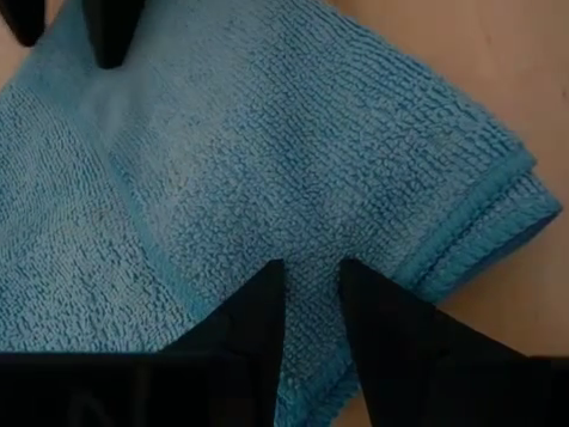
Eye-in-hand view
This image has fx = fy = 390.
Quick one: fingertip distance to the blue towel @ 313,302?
0.006 m
